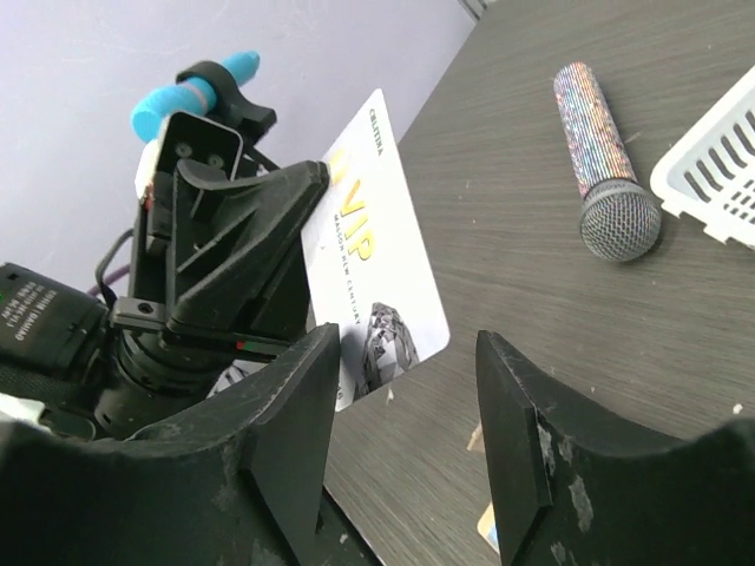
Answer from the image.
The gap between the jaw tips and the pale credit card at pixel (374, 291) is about 2.0 centimeters.
